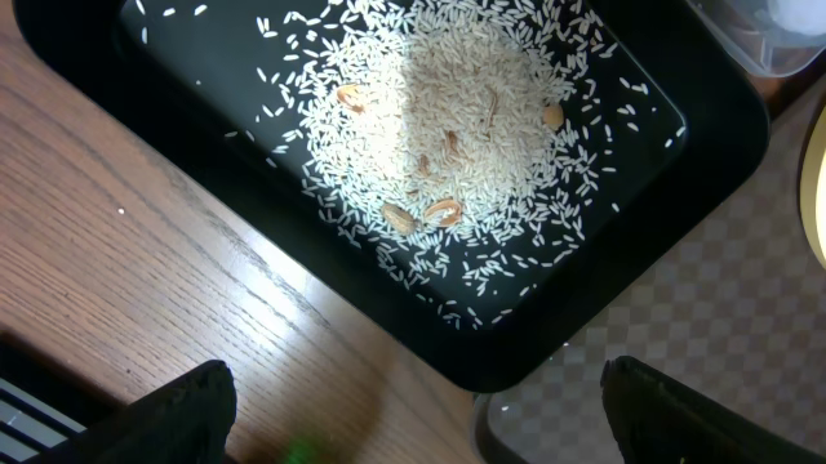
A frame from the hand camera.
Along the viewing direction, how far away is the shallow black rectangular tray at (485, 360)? Maybe 23.3 cm.
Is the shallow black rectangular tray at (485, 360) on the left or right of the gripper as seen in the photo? Right for the shallow black rectangular tray at (485, 360).
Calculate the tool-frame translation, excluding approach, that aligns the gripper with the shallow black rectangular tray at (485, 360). Shift 3.9 cm to the right and 9.4 cm down.
